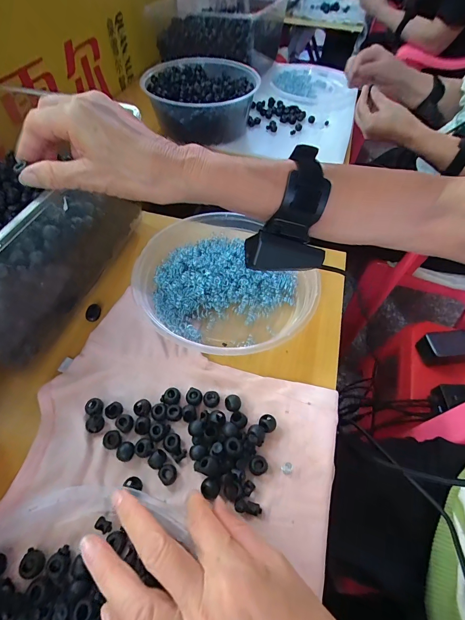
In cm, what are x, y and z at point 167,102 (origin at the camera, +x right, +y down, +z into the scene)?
(-11.8, -37.5, 56.0)

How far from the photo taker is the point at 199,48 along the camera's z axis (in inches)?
28.98

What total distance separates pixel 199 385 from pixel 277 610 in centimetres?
17.7

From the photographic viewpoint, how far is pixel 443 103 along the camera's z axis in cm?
70.1

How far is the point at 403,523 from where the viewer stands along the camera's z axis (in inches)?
12.90

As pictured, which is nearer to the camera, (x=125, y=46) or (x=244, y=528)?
(x=244, y=528)

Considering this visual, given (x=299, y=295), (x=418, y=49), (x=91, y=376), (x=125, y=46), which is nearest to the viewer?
(x=91, y=376)

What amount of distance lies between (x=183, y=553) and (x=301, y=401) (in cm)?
16.6

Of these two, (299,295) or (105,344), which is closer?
(105,344)

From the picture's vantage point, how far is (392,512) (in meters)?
0.34

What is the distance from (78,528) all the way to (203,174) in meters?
0.29

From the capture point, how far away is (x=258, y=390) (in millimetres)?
306

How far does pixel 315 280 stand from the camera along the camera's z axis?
33.9cm

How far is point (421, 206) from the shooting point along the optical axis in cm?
25.2

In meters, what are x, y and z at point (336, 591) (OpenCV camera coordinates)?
(0.119, 0.325, 0.357)

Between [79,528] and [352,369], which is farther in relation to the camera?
[352,369]

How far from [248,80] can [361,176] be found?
0.53m

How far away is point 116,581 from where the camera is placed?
16.6 centimetres

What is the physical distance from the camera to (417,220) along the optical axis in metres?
0.26

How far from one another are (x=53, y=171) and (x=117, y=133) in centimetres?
6.0

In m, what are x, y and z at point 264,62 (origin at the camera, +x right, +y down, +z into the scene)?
(0.083, -0.640, 0.799)

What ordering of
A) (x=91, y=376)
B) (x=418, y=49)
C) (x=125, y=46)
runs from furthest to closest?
(x=418, y=49) > (x=125, y=46) > (x=91, y=376)

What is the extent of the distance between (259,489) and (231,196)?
0.796 ft
